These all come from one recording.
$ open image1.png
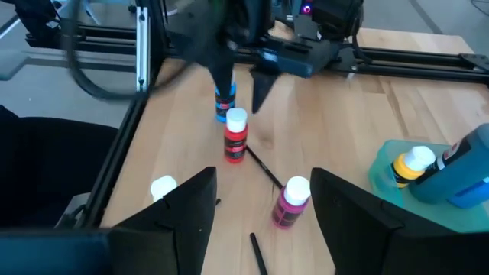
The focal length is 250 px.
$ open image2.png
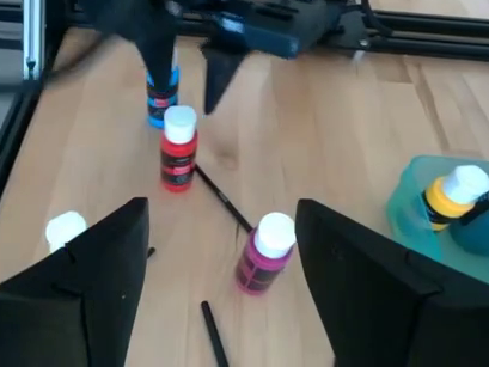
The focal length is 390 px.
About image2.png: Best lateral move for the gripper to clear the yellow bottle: left.
